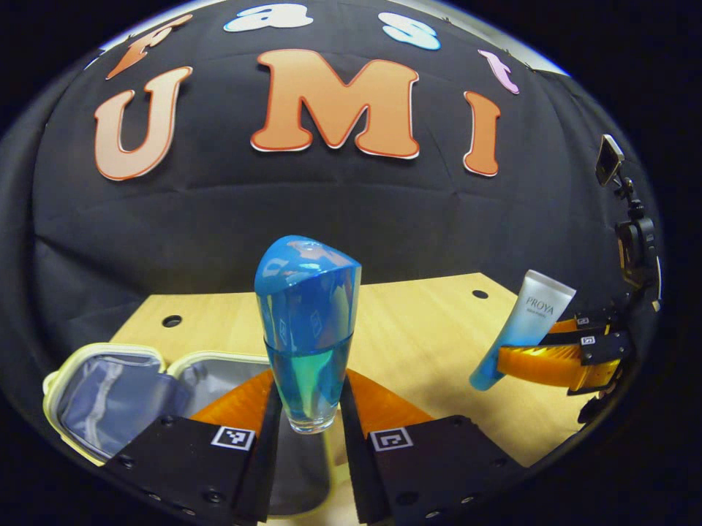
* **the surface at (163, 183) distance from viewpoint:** 36.1 cm
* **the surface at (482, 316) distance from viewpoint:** 52.2 cm
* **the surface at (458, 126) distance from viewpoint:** 46.9 cm
